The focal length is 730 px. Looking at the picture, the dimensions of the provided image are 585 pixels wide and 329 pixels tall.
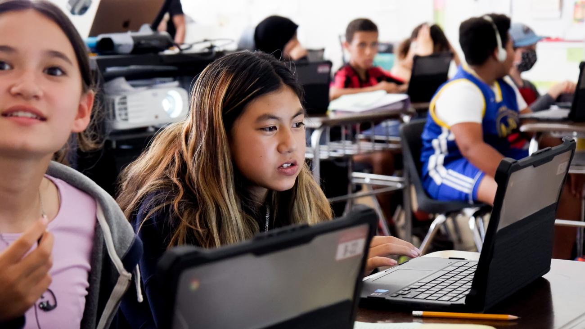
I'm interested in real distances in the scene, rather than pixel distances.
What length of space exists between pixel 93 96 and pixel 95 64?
1461 millimetres

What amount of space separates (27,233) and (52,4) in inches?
14.4

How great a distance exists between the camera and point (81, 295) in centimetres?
101

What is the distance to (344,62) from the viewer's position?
17.8ft

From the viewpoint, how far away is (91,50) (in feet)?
8.79

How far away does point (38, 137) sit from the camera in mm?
895

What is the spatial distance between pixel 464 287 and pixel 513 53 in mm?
2272

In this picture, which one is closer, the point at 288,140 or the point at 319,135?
the point at 288,140

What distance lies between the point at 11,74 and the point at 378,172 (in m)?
3.36

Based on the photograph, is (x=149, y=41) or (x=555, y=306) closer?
(x=555, y=306)

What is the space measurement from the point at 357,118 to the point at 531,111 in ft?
2.79

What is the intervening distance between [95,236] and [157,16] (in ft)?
7.08

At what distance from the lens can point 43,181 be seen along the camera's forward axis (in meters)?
1.03

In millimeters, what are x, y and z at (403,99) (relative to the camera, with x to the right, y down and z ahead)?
(547, -322, 3604)

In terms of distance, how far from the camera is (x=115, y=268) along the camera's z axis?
3.38 ft

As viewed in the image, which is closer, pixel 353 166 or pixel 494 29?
pixel 494 29

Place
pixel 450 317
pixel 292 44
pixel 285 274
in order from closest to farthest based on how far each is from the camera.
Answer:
pixel 285 274, pixel 450 317, pixel 292 44

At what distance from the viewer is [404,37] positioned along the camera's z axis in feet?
22.0

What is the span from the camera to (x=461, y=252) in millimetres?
1488

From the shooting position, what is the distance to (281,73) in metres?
1.46

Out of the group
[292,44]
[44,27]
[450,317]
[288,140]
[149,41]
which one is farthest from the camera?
[292,44]

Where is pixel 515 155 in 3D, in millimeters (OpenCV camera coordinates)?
(929, -36, 3035)

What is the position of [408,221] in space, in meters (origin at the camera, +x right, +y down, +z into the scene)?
(0.58, 0.28, 3.62)
